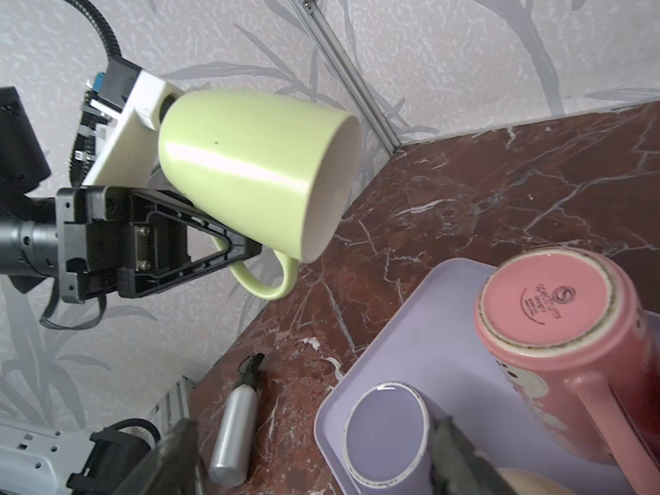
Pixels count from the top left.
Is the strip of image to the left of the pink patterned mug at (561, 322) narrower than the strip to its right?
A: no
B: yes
A: no
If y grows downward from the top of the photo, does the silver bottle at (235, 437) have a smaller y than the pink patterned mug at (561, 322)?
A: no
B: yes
A: no
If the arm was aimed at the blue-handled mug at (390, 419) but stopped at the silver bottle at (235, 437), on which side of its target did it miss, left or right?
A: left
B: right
A: left
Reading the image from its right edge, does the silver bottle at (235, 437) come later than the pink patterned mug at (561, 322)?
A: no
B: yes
B: yes
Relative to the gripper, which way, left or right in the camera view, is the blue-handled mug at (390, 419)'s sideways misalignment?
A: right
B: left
A: right
